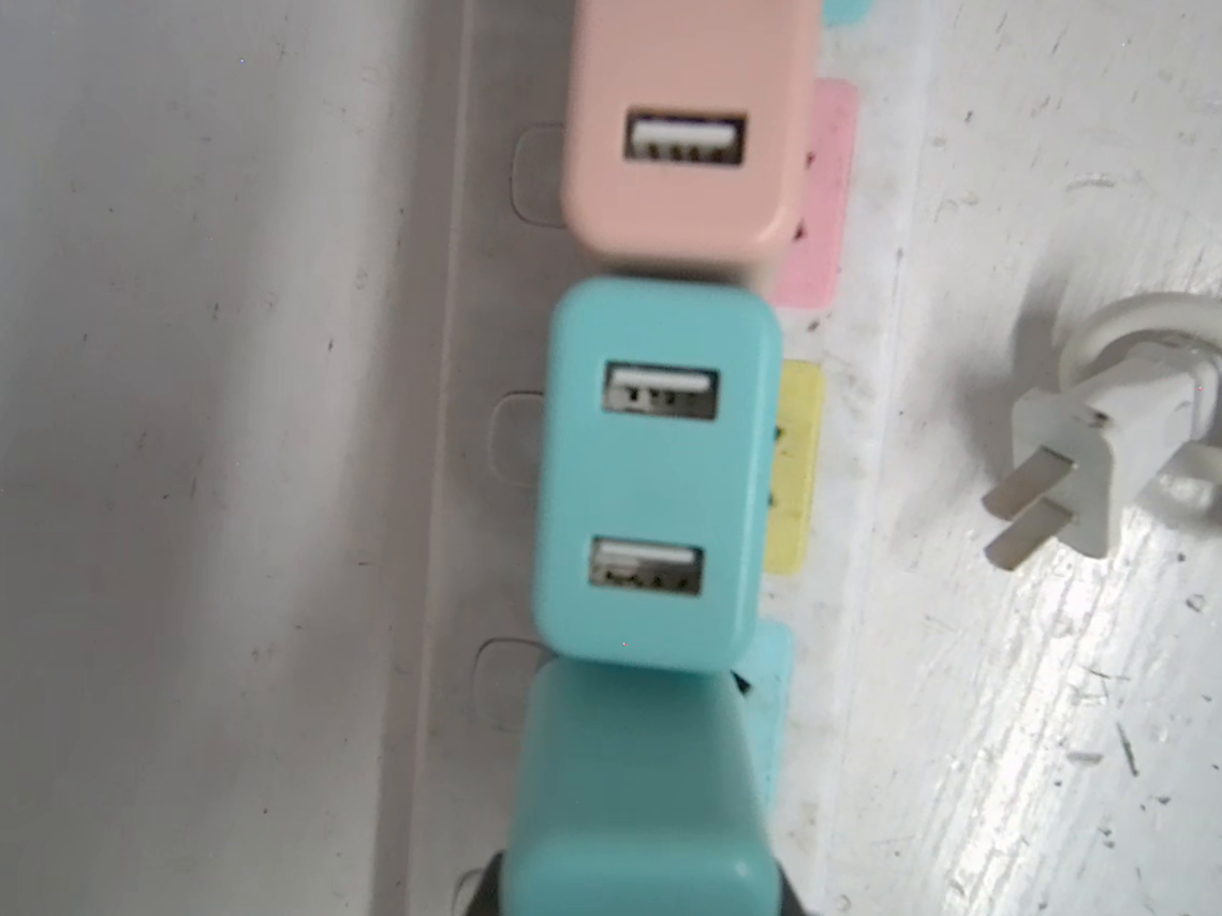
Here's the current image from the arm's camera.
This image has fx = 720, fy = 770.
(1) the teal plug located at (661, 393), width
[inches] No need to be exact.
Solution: 1 inch
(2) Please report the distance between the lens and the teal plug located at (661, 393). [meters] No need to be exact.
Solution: 0.08 meters
